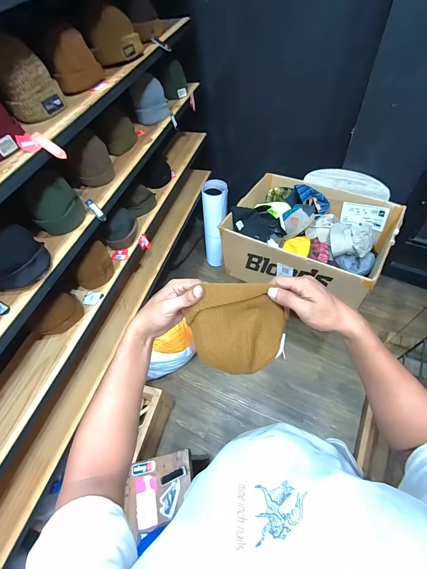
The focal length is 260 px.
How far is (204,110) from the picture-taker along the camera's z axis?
157.3 centimetres

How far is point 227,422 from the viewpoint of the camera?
1.381 meters

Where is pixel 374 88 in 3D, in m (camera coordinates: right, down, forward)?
(0.633, -0.759, 1.041)

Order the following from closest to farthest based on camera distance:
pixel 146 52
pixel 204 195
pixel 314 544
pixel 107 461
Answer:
pixel 314 544 < pixel 107 461 < pixel 146 52 < pixel 204 195

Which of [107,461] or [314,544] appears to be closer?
[314,544]

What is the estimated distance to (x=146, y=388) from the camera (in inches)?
51.23

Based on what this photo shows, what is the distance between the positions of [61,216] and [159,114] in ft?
2.279

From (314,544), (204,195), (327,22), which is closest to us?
(314,544)

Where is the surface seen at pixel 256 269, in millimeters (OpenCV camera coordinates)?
(215, -65, 1260)

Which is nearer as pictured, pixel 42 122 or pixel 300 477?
pixel 300 477

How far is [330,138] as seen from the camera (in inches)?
51.89

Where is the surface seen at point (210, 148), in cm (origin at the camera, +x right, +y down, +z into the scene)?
(-0.8, -84.9, 171.4)

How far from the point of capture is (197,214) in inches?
88.13

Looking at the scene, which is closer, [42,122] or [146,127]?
[42,122]

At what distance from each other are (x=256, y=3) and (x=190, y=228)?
4.387ft

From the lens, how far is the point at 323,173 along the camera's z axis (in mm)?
1309

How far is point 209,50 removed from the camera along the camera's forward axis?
1368 mm

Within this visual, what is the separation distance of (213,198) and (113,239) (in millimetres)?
815

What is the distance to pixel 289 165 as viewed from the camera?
1553 millimetres

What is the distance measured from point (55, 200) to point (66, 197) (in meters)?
0.030

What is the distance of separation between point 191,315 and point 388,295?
1883mm

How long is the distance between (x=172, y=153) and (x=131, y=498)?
160.0cm

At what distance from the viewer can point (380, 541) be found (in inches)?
7.94
